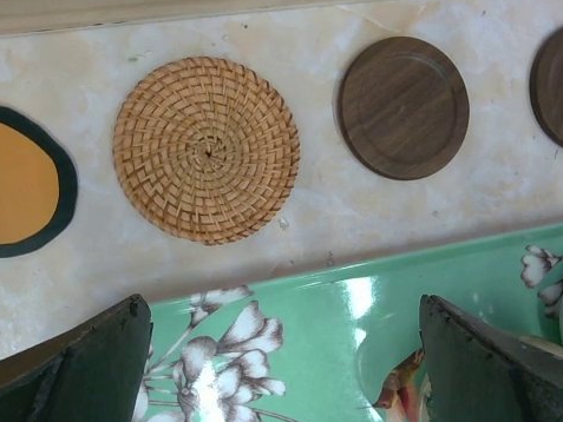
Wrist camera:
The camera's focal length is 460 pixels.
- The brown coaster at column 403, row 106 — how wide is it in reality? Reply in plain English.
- I'd estimate 8.8 cm.
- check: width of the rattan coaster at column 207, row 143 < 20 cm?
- Yes.
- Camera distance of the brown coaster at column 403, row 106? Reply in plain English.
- 29.1 cm or so.
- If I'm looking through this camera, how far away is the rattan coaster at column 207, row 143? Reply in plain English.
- That's 26.7 cm.
